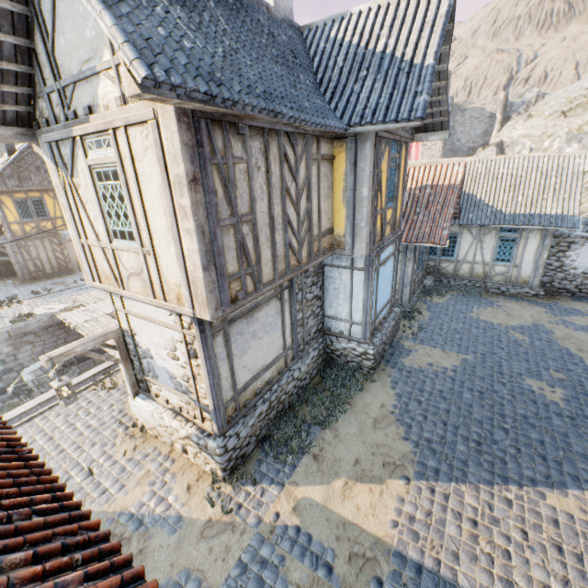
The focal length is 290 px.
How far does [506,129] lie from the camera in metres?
38.7

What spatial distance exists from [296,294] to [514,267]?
12665 mm

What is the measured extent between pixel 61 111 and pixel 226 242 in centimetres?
383

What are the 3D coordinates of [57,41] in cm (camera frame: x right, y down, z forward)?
(-365, -389, 453)

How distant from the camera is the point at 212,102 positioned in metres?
3.61

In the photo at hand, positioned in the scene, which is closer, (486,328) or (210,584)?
(210,584)

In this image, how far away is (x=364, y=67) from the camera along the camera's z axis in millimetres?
6988

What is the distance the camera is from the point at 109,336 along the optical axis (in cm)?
671

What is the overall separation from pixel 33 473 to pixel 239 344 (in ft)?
11.8

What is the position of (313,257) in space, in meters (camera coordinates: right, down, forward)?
(0.49, -0.90, 7.30)

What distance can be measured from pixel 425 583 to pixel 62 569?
17.1 feet

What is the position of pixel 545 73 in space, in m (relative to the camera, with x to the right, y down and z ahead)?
(49.41, -43.27, 57.81)

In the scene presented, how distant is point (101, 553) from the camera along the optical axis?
102 inches

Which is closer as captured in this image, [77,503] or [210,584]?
[77,503]

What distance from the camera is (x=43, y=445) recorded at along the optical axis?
754cm

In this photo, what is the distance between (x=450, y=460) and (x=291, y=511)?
12.2 feet

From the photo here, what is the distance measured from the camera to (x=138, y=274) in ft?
17.8

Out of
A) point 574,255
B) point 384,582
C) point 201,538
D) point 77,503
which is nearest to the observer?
point 77,503

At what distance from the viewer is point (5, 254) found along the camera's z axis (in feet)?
69.0

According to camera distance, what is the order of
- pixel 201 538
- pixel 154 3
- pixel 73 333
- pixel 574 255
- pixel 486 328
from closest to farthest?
pixel 154 3, pixel 201 538, pixel 486 328, pixel 574 255, pixel 73 333

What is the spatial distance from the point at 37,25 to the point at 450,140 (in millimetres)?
50894

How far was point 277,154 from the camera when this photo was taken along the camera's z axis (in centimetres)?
541

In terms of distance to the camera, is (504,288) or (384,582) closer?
(384,582)
